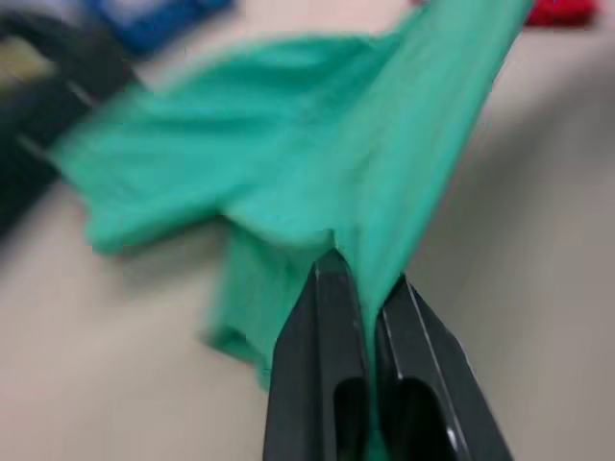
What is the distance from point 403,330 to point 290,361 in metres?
0.020

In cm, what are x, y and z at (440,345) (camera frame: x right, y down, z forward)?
(2.3, 1.9, 6.3)

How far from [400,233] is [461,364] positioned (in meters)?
0.028

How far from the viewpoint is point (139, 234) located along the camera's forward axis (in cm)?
26.6

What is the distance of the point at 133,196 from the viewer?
0.900 ft

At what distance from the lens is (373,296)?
72 millimetres

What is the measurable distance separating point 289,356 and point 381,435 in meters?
0.021

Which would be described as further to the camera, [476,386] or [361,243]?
[361,243]

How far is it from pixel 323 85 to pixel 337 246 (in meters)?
0.241

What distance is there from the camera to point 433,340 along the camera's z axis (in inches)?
2.51

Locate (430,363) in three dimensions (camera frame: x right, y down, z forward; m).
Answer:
(0.020, 0.022, 0.061)

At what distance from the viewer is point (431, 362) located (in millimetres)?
61

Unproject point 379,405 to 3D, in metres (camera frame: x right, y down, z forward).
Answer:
(0.012, 0.030, 0.064)

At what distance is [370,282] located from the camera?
7.4cm

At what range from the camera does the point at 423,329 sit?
65 mm

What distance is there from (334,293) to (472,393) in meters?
0.027

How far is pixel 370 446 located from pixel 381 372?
0.042 ft

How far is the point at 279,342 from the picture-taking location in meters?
0.064

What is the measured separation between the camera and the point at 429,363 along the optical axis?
61mm
